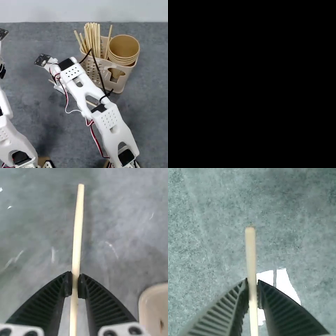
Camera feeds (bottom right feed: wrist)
quick q: the white paper scrap at pixel 279,283 under 7 in from the cam? Answer: no
Depth estimate for the spot at pixel 180,321, please. Answer: 10.2 in
From where the camera is, is the spot at pixel 293,231 the more distant one compared to the spot at pixel 235,306? Answer: yes
What distance is there between the spot at pixel 290,256 and the white paper scrap at pixel 279,283? Answer: 1.4 in
Checking: how far is the spot at pixel 180,321 from the spot at pixel 178,217? Answer: 5.3 in
distance the spot at pixel 285,172 and the spot at pixel 313,292 Answer: 5.3 in
